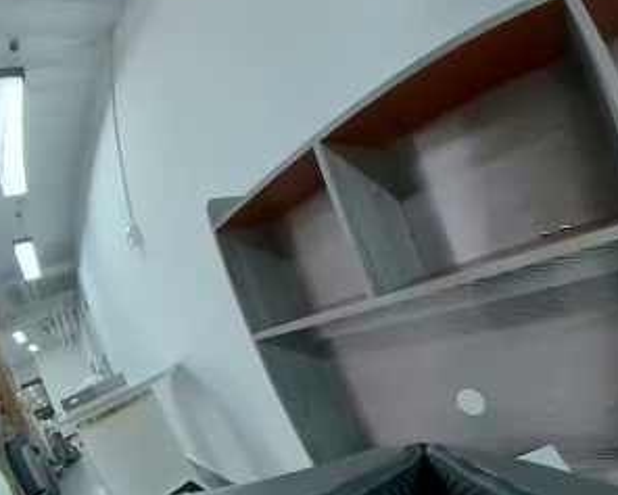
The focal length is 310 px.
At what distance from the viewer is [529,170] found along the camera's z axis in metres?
0.322

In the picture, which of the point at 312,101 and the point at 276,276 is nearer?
the point at 312,101

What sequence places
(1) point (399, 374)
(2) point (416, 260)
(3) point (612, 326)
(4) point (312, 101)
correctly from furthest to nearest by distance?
(4) point (312, 101) → (1) point (399, 374) → (2) point (416, 260) → (3) point (612, 326)

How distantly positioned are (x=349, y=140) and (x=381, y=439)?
1.887 ft

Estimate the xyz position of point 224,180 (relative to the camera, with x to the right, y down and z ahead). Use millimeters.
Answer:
(-214, -167, 841)

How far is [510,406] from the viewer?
36.7cm

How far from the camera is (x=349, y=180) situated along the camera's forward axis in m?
0.409

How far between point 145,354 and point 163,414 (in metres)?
1.102

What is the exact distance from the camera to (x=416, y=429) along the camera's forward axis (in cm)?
51.0

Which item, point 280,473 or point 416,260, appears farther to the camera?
point 280,473

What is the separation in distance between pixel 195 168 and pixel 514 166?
85.6 centimetres

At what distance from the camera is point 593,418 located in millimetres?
270

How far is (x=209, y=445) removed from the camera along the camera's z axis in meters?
1.505

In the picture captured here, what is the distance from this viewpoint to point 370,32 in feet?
1.549

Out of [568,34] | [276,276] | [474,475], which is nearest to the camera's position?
[474,475]

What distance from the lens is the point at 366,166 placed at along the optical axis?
0.440m

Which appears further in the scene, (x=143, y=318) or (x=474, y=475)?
(x=143, y=318)

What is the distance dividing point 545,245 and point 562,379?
0.784ft

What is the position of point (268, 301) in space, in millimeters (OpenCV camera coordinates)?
(-81, 104, 638)

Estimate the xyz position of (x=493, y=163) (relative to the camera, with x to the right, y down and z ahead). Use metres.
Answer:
(0.227, -0.116, 0.355)

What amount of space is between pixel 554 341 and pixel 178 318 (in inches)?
51.37

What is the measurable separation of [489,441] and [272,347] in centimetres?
43.3

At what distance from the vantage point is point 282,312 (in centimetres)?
64.8
